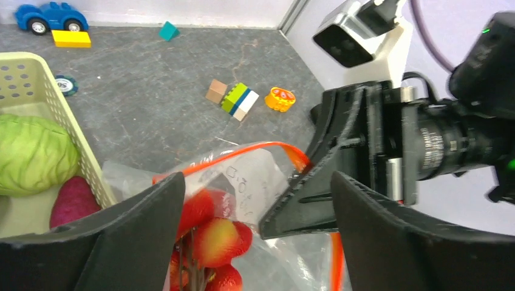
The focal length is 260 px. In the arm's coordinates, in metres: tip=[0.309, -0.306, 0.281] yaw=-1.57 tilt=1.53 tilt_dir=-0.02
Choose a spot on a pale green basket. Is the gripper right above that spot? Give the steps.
Pale green basket: pixel (36, 79)
Spot straight below the gripper: (230, 207)
Offset right in the picture ≈ -0.217 m
Offset up in the picture ≈ 0.197 m
Picture right, in the arm's axes = (cos(yaw), sin(yaw)) = (cos(-1.57), sin(-1.57)) = (0.001, -1.000)
Picture up, in the arm's axes = (-sin(yaw), cos(yaw)) = (1.000, 0.001)
Move = offset right × picture right + offset up × picture up = -0.217 × (0.001, -1.000) + 0.197 × (1.000, 0.001) = (0.197, 0.217) m
Target = tip + move = (0.309, -0.306) + (0.197, 0.217) = (0.506, -0.089) m
Length of the move = √(0.197² + 0.217²) = 0.293 m
Lined up (within 0.02 m)? 0.293 ≥ 0.02, so no
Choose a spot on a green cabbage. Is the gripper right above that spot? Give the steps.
Green cabbage: pixel (33, 154)
Spot straight below the gripper: (230, 207)
Offset right in the picture ≈ -0.163 m
Offset up in the picture ≈ 0.073 m
Picture right, in the arm's axes = (cos(yaw), sin(yaw)) = (cos(-1.57), sin(-1.57)) = (0.001, -1.000)
Picture up, in the arm's axes = (-sin(yaw), cos(yaw)) = (1.000, 0.001)
Move = offset right × picture right + offset up × picture up = -0.163 × (0.001, -1.000) + 0.073 × (1.000, 0.001) = (0.073, 0.163) m
Target = tip + move = (0.309, -0.306) + (0.073, 0.163) = (0.382, -0.143) m
Length of the move = √(0.073² + 0.163²) = 0.179 m
Lined up (within 0.02 m)? 0.179 ≥ 0.02, so no
